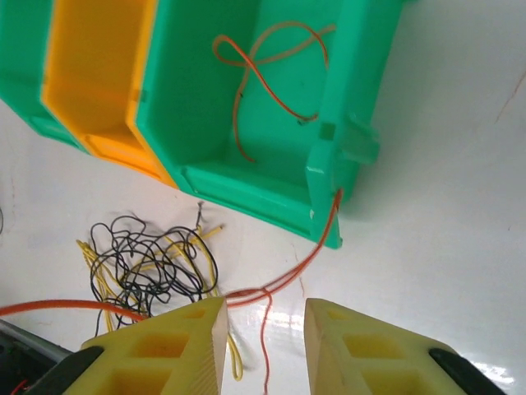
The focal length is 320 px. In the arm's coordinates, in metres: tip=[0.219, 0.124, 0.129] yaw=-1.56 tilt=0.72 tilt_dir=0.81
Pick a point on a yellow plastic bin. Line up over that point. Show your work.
Yellow plastic bin: at (99, 37)
Where the gripper would land: (370, 256)
Gap right in the picture ≈ -0.204 m
Gap up in the picture ≈ 0.166 m
Picture right, in the arm's axes = (cos(yaw), sin(yaw)) = (cos(-1.56), sin(-1.56)) = (0.011, -1.000)
Picture up, in the arm's axes = (-sin(yaw), cos(yaw)) = (1.000, 0.011)
Move = gap right × picture right + gap up × picture up = -0.204 × (0.011, -1.000) + 0.166 × (1.000, 0.011) = (0.164, 0.206) m
New position = tip + move = (0.219, 0.124) + (0.164, 0.206) = (0.383, 0.330) m
Distance to move = √(0.164² + 0.206²) = 0.263 m
Already lined up (within 0.02 m)? 0.263 ≥ 0.02, so no
